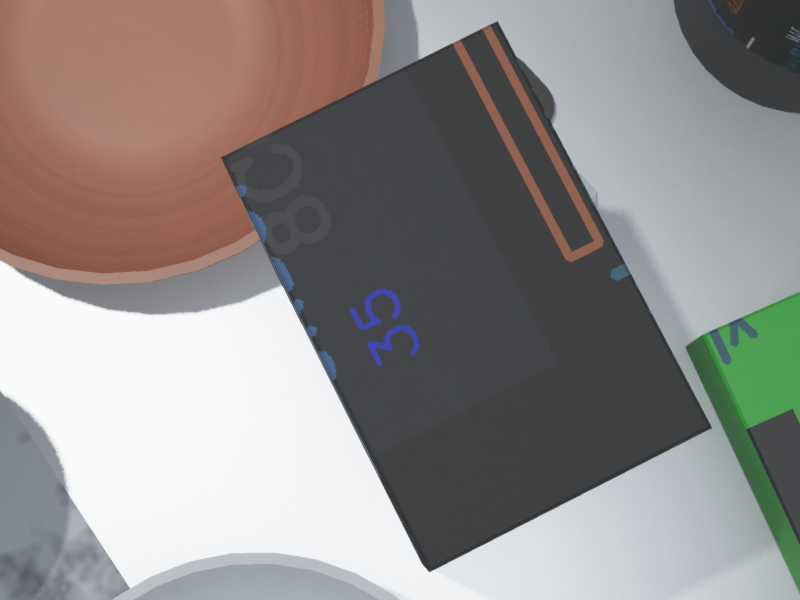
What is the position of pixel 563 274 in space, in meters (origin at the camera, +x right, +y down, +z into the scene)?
(0.032, -0.005, 0.367)

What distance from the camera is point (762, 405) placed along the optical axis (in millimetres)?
491

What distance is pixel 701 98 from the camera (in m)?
0.535

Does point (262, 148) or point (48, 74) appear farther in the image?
point (48, 74)

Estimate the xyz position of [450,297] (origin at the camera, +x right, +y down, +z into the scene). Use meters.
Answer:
(0.010, -0.001, 0.366)

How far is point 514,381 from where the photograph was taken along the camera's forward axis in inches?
14.34

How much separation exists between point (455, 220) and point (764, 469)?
160 millimetres

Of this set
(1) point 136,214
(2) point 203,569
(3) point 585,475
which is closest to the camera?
(3) point 585,475

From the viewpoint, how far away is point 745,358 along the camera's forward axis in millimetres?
492

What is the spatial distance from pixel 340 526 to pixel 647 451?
6.81 inches

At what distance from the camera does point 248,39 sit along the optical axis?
20.99 inches

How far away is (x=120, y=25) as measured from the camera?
1.752ft

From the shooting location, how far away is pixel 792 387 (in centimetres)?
49.1

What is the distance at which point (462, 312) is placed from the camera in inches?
14.41

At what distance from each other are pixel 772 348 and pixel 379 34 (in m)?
0.135

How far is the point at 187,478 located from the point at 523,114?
0.633 ft

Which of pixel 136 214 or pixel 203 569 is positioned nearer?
pixel 203 569
